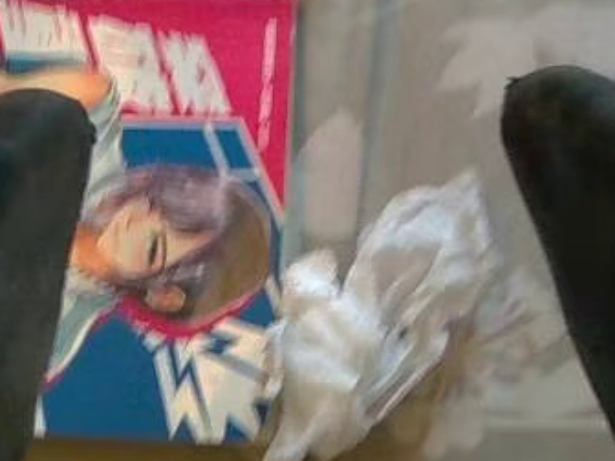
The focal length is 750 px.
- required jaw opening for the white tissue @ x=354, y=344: 44 mm.
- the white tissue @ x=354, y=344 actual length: 82 mm.
